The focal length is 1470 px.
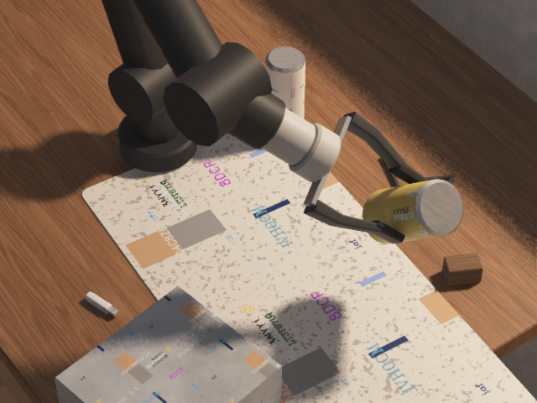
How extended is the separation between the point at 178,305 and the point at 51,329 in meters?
0.17

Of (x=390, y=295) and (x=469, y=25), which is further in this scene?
(x=469, y=25)

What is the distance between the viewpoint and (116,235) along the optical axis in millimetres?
1905

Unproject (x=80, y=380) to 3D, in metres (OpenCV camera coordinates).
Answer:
(-0.212, 0.202, 1.660)

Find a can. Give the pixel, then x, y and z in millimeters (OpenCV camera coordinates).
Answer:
(416, 210), at (167, 10, 1656)

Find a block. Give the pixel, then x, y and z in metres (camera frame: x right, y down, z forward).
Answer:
(462, 269), at (0.242, 0.084, 1.832)

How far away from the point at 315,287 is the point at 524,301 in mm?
261

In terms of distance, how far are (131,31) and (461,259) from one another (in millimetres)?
506

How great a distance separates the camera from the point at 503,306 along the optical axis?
182.6 cm

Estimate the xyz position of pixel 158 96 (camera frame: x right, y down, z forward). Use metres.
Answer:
(-0.142, -0.134, 1.888)

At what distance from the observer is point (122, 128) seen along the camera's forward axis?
199.4 centimetres

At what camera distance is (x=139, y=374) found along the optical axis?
1.67 m

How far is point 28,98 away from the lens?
2089mm

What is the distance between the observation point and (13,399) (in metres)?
2.60

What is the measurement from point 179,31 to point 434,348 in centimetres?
49.9

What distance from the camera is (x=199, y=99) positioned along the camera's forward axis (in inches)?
61.58

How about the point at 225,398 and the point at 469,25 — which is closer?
the point at 225,398

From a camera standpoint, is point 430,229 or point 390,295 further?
point 390,295

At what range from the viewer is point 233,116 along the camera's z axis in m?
1.58
